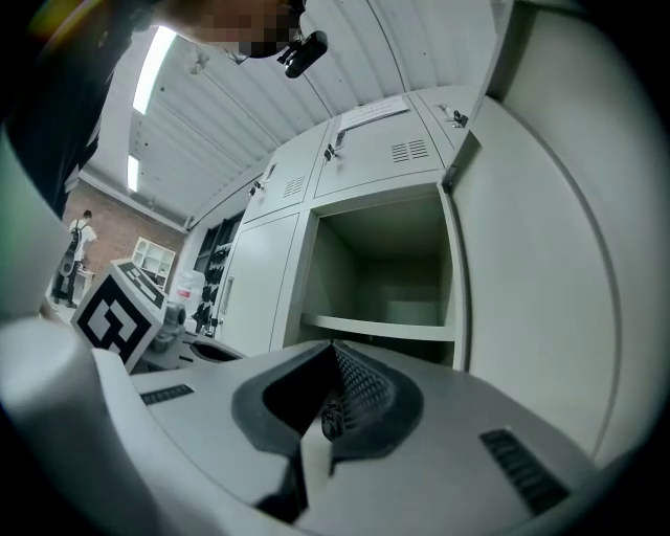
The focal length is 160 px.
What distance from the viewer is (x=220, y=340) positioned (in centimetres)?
33.2

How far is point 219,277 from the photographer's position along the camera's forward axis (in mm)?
2036

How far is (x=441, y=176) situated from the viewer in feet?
0.665

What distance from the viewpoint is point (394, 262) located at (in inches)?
23.55

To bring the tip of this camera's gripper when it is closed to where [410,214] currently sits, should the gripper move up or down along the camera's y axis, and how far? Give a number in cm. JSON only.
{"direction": "up", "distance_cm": 15.3}

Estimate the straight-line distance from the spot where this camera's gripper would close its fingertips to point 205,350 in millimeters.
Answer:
139

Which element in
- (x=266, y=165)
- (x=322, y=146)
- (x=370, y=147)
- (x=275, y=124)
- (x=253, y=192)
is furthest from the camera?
(x=266, y=165)

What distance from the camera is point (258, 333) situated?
27.4cm

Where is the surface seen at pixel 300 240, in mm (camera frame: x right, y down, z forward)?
(-68, -48, 300)

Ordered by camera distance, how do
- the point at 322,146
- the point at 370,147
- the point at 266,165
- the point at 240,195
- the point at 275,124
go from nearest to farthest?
the point at 370,147
the point at 322,146
the point at 275,124
the point at 266,165
the point at 240,195

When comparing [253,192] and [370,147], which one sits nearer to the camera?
[370,147]

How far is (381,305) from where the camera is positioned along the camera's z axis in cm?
57.0

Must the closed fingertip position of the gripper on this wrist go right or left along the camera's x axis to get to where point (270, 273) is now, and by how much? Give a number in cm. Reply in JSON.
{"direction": "left", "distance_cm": 12.8}

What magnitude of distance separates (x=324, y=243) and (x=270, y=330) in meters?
0.221

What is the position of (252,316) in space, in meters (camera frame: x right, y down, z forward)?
(-0.172, 0.107, 0.297)

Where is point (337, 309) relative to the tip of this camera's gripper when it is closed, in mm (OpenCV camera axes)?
(11, 70, 320)

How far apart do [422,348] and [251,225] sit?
65.2 cm

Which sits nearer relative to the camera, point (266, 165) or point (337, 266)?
point (337, 266)

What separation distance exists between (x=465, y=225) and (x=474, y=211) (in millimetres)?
23

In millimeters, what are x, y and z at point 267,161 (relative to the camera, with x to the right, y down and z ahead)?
(-867, -1304, 1700)

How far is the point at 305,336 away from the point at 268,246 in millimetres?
214

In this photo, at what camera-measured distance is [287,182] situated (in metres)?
0.419

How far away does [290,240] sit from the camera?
1.034ft

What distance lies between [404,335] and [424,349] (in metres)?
0.332

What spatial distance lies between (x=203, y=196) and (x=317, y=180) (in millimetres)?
3403

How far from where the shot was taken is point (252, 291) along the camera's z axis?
32.2cm

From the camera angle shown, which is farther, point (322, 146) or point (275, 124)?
point (275, 124)
